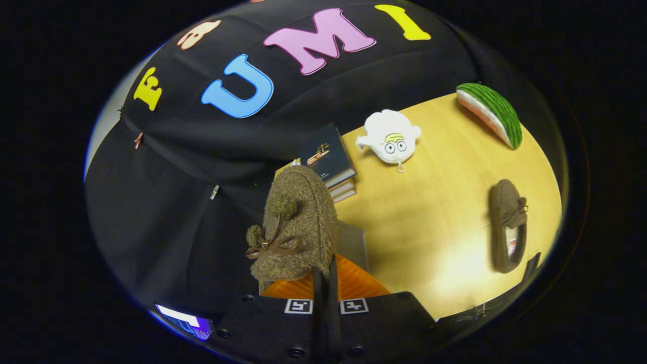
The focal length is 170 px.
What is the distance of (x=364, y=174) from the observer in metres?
0.549

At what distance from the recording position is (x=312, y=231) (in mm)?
128

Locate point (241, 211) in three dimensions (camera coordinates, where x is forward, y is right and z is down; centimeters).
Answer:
(108.6, -62.7, 19.2)

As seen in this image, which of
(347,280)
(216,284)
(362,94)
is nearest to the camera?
(347,280)

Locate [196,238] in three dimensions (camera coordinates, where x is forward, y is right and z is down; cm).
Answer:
(74.5, -81.4, 35.9)

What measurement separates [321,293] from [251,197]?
117.3cm

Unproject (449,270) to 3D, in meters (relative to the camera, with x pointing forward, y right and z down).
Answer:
(0.259, 0.284, 0.219)

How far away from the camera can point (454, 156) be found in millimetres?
369

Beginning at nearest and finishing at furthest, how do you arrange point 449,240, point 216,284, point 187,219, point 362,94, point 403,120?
point 449,240
point 403,120
point 362,94
point 216,284
point 187,219

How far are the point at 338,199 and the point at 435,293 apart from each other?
445mm

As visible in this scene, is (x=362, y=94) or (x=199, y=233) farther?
(x=199, y=233)

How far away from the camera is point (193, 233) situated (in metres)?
0.745

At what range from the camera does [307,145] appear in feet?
2.051

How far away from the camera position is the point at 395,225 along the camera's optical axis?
407 mm

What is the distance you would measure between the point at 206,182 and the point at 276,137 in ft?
2.215

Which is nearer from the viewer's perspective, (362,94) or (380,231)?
(380,231)

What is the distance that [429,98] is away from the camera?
57.3cm

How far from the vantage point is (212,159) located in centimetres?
85.8

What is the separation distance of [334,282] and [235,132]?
2.945ft

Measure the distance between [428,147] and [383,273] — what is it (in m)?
0.439

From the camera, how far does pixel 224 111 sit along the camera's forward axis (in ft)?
1.991

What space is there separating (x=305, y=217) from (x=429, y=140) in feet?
1.663

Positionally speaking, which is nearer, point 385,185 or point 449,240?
point 449,240
